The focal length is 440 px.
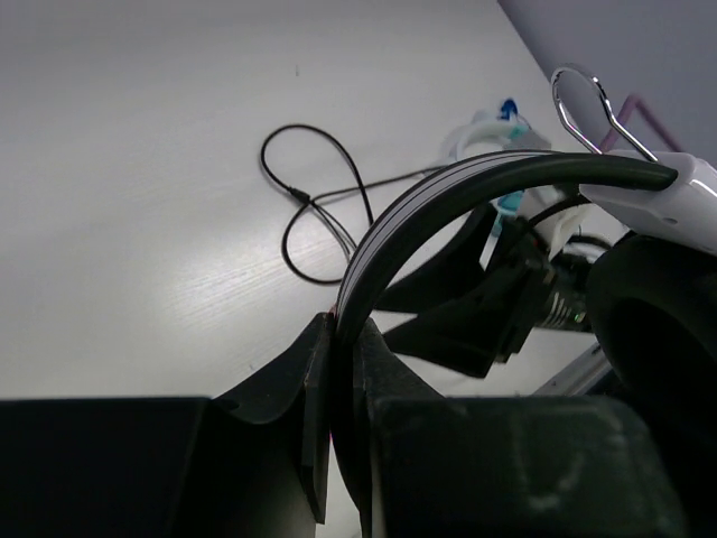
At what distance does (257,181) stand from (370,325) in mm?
410

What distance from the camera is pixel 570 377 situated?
56.8 cm

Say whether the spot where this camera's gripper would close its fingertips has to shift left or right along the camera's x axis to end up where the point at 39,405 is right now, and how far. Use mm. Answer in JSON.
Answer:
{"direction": "left", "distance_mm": 20}

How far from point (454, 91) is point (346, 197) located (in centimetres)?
27.7

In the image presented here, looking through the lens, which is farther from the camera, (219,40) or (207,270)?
(219,40)

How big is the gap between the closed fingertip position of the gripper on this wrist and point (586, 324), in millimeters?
246

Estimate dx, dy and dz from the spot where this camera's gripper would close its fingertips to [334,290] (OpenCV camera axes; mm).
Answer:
(-25, 1, 343)

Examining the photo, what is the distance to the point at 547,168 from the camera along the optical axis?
0.11 meters

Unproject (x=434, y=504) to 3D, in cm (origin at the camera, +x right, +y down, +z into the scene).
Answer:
(0.5, 1.5, 2.9)

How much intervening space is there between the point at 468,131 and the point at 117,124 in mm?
442

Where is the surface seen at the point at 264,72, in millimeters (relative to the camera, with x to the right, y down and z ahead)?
(-122, -256, 550)

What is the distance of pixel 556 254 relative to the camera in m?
0.30

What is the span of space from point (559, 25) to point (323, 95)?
456 mm

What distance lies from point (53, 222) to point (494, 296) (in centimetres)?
40.1

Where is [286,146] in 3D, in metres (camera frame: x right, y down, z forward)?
(-0.091, -0.156, 0.529)

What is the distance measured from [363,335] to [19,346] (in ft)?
1.27

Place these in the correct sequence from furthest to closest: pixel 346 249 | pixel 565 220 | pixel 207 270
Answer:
pixel 346 249, pixel 207 270, pixel 565 220

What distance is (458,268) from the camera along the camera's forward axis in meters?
0.34

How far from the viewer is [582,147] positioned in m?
0.74

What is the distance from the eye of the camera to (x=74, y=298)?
1.297ft

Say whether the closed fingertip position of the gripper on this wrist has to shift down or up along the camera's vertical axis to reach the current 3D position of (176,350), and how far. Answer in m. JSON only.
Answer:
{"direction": "down", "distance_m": 0.055}

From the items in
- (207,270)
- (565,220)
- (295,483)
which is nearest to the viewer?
(295,483)

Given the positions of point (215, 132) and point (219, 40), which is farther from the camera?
point (219, 40)

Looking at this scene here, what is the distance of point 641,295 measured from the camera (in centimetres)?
14.9

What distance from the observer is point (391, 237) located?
0.12m

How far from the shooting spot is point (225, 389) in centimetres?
42.0

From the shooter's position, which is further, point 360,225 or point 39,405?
point 360,225
